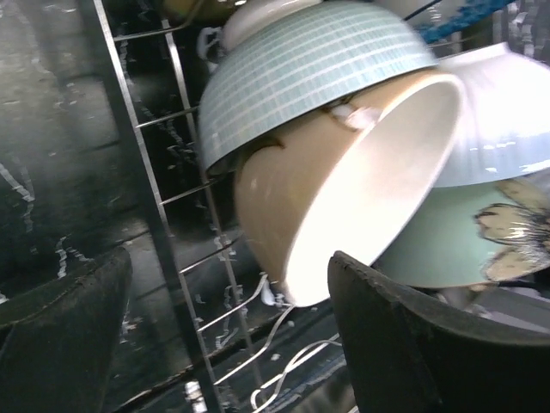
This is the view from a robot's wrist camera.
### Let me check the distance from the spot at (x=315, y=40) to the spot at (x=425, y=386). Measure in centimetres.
Approximately 11.2cm.

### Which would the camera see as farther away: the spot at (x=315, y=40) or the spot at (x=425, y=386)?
The spot at (x=315, y=40) lies farther out.

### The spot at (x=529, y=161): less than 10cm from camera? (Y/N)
N

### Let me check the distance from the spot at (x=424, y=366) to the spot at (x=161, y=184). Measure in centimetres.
The distance is about 18.6cm.

